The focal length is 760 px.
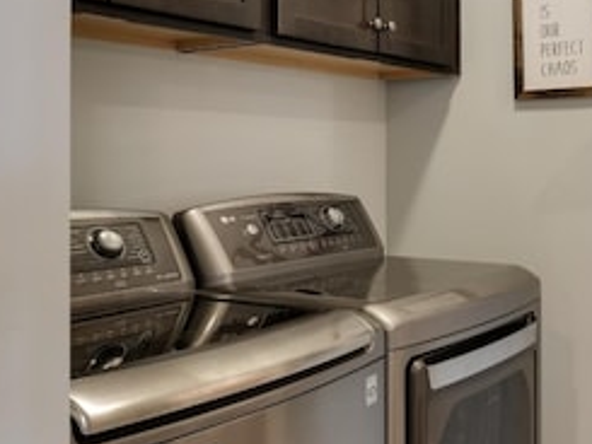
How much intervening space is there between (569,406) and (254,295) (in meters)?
1.07

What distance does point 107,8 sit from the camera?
1.50m

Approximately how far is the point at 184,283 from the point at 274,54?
0.64m

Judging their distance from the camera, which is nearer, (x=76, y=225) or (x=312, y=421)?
(x=312, y=421)

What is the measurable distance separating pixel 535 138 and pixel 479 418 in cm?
88

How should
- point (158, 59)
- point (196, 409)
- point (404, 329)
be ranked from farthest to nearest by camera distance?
point (158, 59), point (404, 329), point (196, 409)

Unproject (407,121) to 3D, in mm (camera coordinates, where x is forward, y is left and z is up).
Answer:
(2476, -368, 330)

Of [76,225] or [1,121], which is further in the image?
[76,225]

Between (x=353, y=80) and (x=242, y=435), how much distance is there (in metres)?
1.51

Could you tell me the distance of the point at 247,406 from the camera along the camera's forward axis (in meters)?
1.16

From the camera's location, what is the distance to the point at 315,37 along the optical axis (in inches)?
73.0

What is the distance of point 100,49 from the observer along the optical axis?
184 centimetres

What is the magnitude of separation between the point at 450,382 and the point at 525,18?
3.78 ft

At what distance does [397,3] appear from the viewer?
6.78 feet

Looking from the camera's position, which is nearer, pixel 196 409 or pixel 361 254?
pixel 196 409

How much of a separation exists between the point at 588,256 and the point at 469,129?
1.77 ft

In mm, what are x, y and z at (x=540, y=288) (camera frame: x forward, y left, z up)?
(2008, -663, -186)

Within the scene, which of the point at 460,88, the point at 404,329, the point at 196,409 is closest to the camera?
the point at 196,409

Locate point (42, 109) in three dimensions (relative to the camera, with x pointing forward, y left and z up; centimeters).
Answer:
(72, 21, 10)

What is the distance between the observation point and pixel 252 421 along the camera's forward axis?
3.83 feet

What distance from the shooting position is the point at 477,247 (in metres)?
2.32

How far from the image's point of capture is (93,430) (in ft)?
3.23

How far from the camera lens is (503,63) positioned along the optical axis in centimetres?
221
